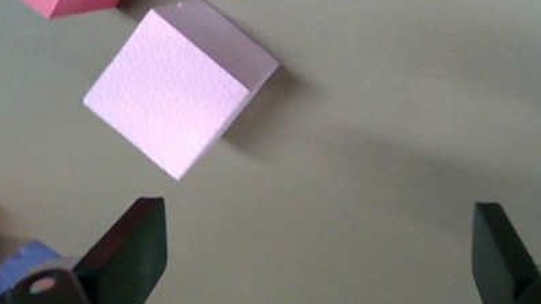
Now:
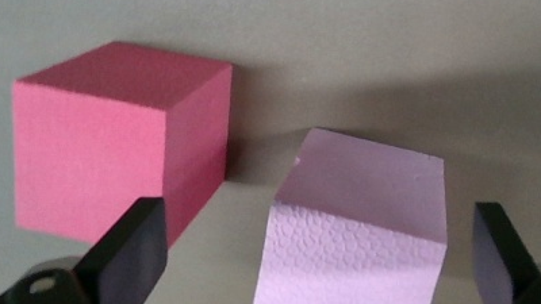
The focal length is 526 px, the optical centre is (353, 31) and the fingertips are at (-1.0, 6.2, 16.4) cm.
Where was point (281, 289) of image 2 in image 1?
[124, 75]
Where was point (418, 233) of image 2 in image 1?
[236, 76]
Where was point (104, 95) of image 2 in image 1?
out of view
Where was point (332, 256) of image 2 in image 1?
[171, 65]
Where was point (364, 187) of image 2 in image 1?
[215, 41]
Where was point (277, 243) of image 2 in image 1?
[138, 41]
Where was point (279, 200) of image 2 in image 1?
[155, 12]
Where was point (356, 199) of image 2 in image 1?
[207, 41]
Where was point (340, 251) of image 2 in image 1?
[178, 65]
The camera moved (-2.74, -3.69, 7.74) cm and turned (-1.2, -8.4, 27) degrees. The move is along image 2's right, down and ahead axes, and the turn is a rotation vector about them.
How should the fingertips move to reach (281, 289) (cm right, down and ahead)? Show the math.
In image 1: (124, 75)
Lens distortion: small
Without the rotation = (124, 75) rotated by (1.2, 8.4, -27) degrees = (248, 139)
Parallax in y = 139 - 289 = -150 px
Pixels from centre = 139 - 31 = 108 px
Depth = (focal length * move down - pixels from centre * move ahead) / parallax = (526 * (-3.69) - 108 * 7.74) / (-150) = (-1940.94 - 835.92) / (-150) = -2776.86 / (-150) = 18.5 cm
Right of the camera = (x - centre x) * depth / focal length = (281 - 353) * 18.5 / 526 = -2.5 cm
Down from the camera = (y - centre y) * depth / focal length = (289 - 31) * 18.5 / 526 = 9.1 cm
Offset = (right, down, depth) - fingertips = (-2.5, 9.1, 18.5) - (-1.0, 6.2, 16.4) = (-1.5, 2.9, 2.1) cm
If I closed now, would that point be between the fingertips? no
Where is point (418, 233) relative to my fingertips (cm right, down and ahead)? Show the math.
In image 1: (236, 76)
Lens distortion: small
Without the rotation = (236, 76) rotated by (1.2, 8.4, -27) degrees = (342, 94)
Parallax in y = 94 - 233 = -139 px
Pixels from centre = 94 - 31 = 63 px
Depth = (focal length * move down - pixels from centre * move ahead) / parallax = (526 * (-3.69) - 63 * 7.74) / (-139) = (-1940.94 - 487.62) / (-139) = -2428.56 / (-139) = 17.5 cm
Right of the camera = (x - centre x) * depth / focal length = (418 - 353) * 17.5 / 526 = 2.2 cm
Down from the camera = (y - centre y) * depth / focal length = (233 - 31) * 17.5 / 526 = 6.7 cm
Offset = (right, down, depth) - fingertips = (2.2, 6.7, 17.5) - (-1.0, 6.2, 16.4) = (3.2, 0.5, 1.1) cm
If I closed now, would that point be between the fingertips? maybe
